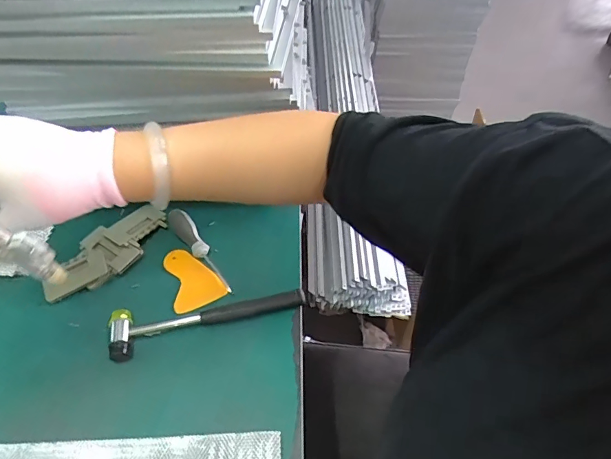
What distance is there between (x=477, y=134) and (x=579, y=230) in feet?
0.331

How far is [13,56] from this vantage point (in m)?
0.447

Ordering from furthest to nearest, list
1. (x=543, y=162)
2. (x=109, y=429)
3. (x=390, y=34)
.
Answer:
(x=390, y=34) → (x=109, y=429) → (x=543, y=162)

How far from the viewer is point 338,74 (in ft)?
3.699

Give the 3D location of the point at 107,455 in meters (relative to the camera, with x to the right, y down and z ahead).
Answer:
(-0.211, 0.241, 0.456)

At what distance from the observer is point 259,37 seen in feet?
1.350

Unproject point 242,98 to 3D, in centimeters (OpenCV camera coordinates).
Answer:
(-7.2, -15.1, 49.2)

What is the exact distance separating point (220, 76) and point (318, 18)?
992mm

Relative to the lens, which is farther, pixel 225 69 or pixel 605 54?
pixel 605 54

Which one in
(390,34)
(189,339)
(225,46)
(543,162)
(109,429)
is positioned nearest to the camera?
(543,162)

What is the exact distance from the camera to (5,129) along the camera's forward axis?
34.2cm

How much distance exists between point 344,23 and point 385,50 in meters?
0.278

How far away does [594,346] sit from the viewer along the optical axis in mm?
210

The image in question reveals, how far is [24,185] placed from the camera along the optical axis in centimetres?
33.3

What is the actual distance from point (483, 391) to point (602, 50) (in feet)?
7.579

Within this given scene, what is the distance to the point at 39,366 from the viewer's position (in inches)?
20.35

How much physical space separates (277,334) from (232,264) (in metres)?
0.129

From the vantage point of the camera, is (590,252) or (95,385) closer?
(590,252)

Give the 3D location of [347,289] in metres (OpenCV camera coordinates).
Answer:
(0.072, 0.103, 0.740)

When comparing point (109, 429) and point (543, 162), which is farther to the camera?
point (109, 429)

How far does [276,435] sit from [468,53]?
58.00 inches

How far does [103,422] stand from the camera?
18.69 inches

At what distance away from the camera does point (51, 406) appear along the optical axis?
0.484 m
